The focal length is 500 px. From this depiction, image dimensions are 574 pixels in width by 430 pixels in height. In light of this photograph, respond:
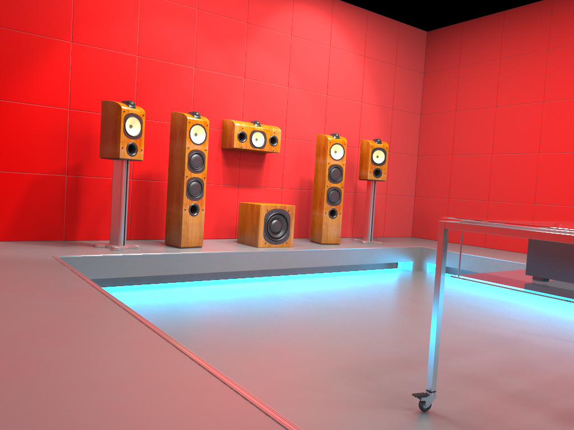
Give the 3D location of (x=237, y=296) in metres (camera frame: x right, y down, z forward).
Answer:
(-0.33, 0.56, 3.39)

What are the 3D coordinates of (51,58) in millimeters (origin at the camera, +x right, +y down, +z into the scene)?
(-1728, -1152, 3654)

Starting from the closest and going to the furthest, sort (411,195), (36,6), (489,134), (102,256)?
(102,256) < (36,6) < (489,134) < (411,195)

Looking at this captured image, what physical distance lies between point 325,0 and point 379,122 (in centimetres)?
143

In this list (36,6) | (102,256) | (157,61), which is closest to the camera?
(102,256)

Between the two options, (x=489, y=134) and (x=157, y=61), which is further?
(x=489, y=134)

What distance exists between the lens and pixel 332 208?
4.66 meters

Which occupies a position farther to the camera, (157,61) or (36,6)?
(157,61)

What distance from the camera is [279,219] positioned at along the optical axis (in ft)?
13.9

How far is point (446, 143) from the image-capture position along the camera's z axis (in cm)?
575

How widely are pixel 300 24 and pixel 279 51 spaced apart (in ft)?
1.26

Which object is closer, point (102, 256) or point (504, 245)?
point (102, 256)

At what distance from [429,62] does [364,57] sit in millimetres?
1020

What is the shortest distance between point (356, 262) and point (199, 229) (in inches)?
59.5

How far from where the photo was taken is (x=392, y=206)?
19.3ft

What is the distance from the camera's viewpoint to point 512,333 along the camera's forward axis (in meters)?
2.87

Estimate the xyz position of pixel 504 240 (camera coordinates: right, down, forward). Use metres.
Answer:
(2.25, 0.26, 5.15)

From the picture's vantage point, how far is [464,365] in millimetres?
2257

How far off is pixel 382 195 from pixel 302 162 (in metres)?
1.22

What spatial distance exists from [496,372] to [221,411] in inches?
61.2

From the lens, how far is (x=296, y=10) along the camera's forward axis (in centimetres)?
488

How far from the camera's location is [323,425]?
5.25 ft

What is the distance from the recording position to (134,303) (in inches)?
119
